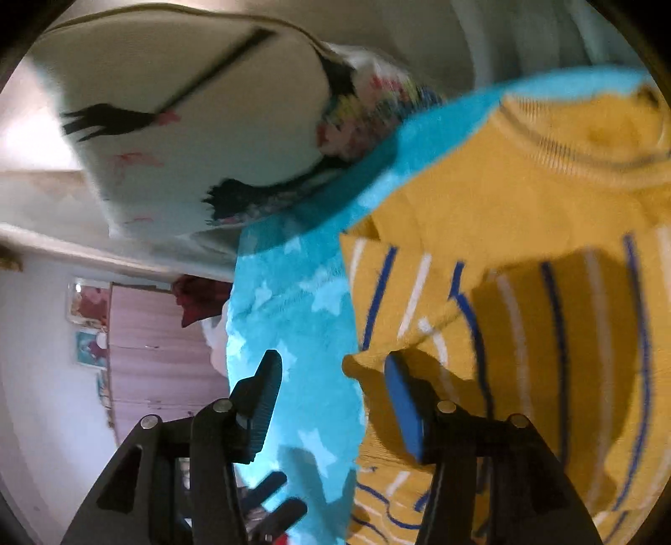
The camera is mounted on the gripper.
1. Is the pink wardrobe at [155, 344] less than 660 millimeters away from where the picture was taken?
no
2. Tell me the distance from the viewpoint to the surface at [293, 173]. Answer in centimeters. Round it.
19 centimeters
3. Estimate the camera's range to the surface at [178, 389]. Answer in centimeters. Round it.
138 centimeters
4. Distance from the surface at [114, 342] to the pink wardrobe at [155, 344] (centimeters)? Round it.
30 centimeters
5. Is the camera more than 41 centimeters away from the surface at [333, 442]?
no
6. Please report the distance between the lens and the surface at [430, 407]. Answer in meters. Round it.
0.08 meters
